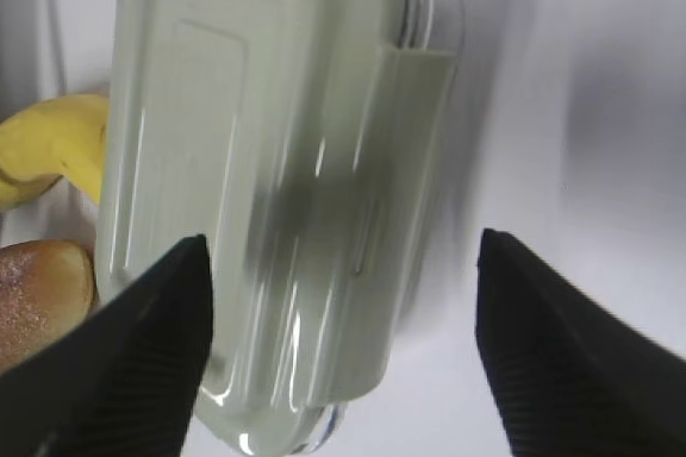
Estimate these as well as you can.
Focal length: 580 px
**hmm, the bread... left of my hand or right?**
Left.

**What is the up/down distance the TCP must travel in the tool frame to align with the bread? [m]**
Down: 0.104 m.

**Report fingertip-to-banana at (52, 141) range. [m]**
0.184 m.

**how much further does the gripper need to advance to be level with the bread
[m]**
0.132 m.

